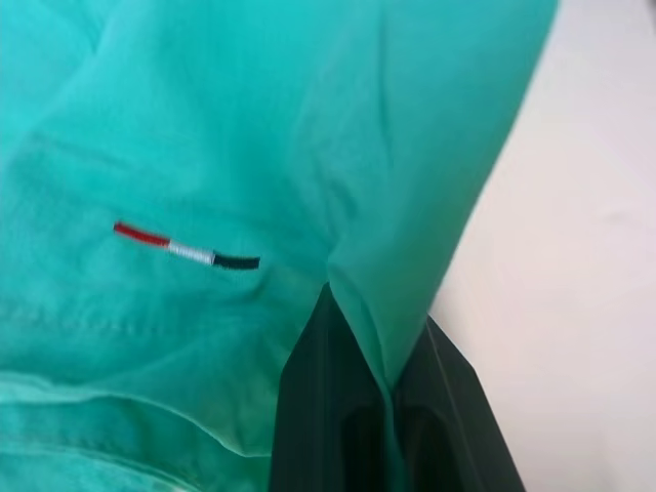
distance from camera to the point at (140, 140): 11 centimetres
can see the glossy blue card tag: no
